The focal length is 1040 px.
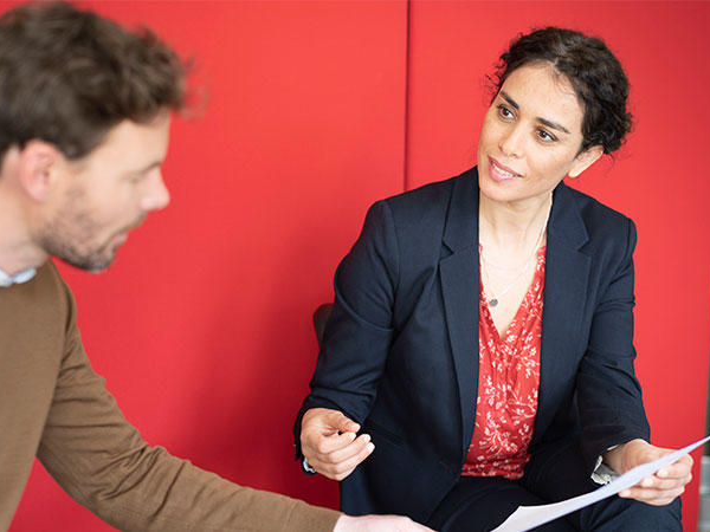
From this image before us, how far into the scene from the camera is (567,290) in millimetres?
2081

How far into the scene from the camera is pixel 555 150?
1991mm

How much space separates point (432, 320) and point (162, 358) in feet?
2.29

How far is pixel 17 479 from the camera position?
1452mm

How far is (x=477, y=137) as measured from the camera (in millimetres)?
2598

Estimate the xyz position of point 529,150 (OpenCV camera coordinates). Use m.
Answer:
(0.33, -0.22, 1.98)

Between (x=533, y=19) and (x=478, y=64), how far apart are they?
191mm

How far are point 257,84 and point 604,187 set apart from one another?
3.29 feet

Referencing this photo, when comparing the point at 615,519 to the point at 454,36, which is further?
the point at 454,36

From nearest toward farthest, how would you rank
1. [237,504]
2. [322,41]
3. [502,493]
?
1. [237,504]
2. [502,493]
3. [322,41]

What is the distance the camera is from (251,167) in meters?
2.37

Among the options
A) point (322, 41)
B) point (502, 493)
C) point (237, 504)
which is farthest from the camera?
point (322, 41)

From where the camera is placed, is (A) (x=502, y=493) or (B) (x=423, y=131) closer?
(A) (x=502, y=493)

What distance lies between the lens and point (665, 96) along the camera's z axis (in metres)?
2.83

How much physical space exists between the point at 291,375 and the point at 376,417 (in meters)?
0.48

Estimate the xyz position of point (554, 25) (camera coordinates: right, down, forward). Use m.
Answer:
(0.50, -0.61, 2.67)

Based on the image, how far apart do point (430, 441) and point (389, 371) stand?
0.16 metres

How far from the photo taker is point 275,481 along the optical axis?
2586 millimetres

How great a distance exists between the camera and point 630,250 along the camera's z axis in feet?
7.18

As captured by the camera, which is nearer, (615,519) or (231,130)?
(615,519)

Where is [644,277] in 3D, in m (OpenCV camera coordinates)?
(0.78, 0.03, 2.88)

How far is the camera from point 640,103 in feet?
9.18

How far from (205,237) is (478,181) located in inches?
25.5
